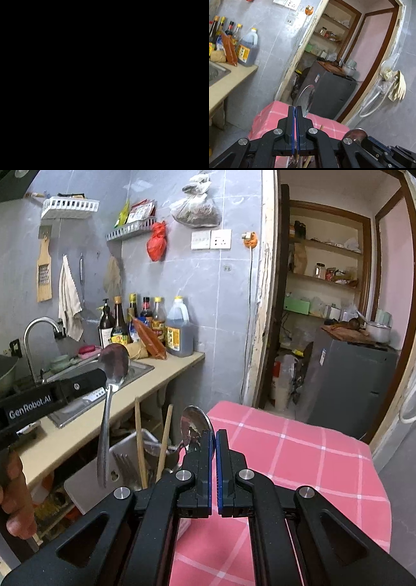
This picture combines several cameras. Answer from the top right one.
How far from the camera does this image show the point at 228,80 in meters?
0.42

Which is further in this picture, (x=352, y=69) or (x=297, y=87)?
(x=297, y=87)

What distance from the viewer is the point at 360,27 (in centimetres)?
170.0

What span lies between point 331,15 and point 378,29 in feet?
3.21

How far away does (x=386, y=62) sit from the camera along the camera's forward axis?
81.6 cm

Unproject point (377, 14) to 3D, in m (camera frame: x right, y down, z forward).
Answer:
(1.077, -1.038, 1.283)

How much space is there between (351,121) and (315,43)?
1520mm

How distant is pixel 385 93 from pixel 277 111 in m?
0.82

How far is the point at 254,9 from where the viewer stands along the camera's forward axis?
55.6cm

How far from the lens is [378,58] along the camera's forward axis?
0.92 meters

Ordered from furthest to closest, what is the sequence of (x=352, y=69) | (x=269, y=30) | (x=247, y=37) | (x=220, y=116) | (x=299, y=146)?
(x=352, y=69) > (x=220, y=116) > (x=269, y=30) > (x=247, y=37) > (x=299, y=146)

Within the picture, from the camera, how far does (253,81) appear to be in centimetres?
75.9

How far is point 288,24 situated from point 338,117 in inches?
48.66

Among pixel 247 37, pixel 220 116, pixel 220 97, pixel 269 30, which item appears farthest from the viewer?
pixel 220 116

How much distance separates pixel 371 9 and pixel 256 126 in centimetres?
224.1

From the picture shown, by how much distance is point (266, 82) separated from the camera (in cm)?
77.6

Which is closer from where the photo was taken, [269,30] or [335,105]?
[269,30]

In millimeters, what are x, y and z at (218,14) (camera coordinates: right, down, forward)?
(-687, -535, 495)

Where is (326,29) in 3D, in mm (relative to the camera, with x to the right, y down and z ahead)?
(281, -993, 1885)

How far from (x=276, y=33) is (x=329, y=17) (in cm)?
153.7

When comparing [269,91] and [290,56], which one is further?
[269,91]

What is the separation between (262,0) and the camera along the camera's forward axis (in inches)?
21.16

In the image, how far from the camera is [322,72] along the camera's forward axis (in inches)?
49.24
